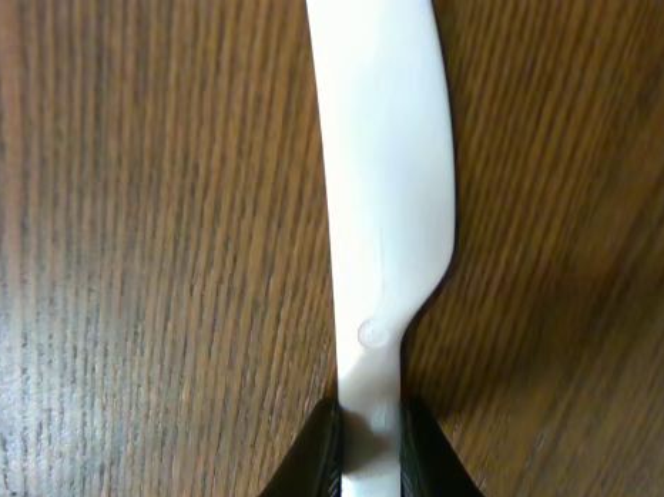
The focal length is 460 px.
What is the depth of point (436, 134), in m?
0.076
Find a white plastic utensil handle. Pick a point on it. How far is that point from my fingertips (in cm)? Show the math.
Where the fingertips would meet: at (370, 420), depth ≈ 9.5 cm
White plastic utensil handle: at (378, 59), depth ≈ 7.1 cm
Ahead = object depth - fingertip depth = 7.1 - 9.5 = -2.4 cm
Right of the fingertips ≈ 0.1 cm
Down from the fingertips ≈ -6.4 cm
Straight-line distance = sqrt(ahead^2 + right^2 + down^2) = sqrt((-2.4)^2 + 0.1^2 + (-6.4)^2) = 6.8 cm
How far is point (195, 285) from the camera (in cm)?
8.3
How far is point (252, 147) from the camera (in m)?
0.076
